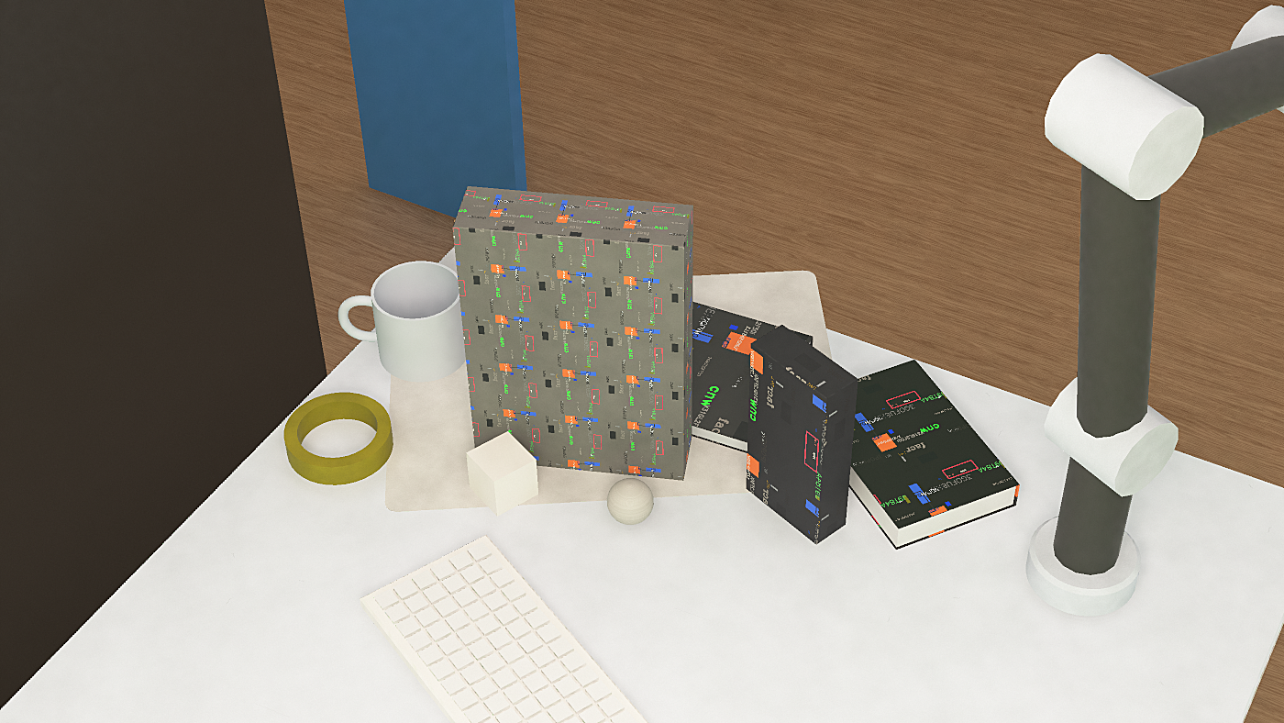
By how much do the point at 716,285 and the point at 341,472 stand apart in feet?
1.491

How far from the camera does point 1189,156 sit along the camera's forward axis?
135.1 cm

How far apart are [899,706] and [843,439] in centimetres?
23.4

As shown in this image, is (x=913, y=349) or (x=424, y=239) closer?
(x=913, y=349)

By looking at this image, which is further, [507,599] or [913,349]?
[913,349]

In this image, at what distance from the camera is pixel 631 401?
1.761 meters

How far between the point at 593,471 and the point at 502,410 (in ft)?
0.354

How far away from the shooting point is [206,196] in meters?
2.140

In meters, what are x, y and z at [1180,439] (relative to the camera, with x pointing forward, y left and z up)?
(2.971, -0.822, -0.120)

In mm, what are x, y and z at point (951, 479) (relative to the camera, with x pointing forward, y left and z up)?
(1778, -283, -108)

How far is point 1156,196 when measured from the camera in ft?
4.528

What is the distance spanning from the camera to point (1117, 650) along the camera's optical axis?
5.471 ft

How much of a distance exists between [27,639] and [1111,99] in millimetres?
1351

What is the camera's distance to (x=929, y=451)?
1805 millimetres

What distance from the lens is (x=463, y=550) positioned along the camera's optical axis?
1.743 metres

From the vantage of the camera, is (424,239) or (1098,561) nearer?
(1098,561)

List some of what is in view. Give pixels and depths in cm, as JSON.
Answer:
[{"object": "cube", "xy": [503, 473], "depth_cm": 176.7}, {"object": "ball", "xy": [630, 501], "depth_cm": 175.3}]

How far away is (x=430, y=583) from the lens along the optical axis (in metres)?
1.711
